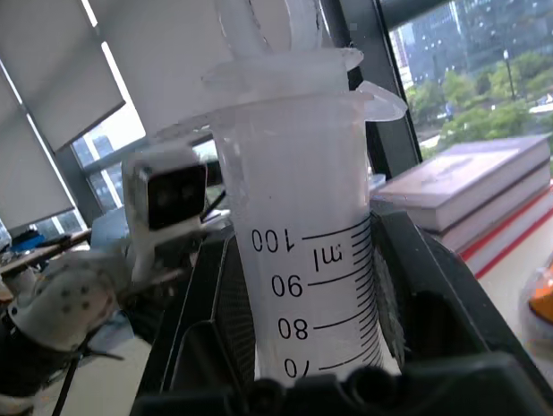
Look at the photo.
What's the depth to point (233, 377)? Reply in plain English.
Answer:
Looks like 6.7 centimeters.
Which is the far one, point (97, 285) or point (550, 196)? Reply in plain English.
Answer:
Point (550, 196).
What depth does the camera see point (233, 377) at? Reply in plain English.
Answer:
6.7 centimeters from the camera.
Any idea how far point (248, 249) is from point (233, 377)? Reply in plain English.
Answer:
The distance is about 2.6 centimeters.
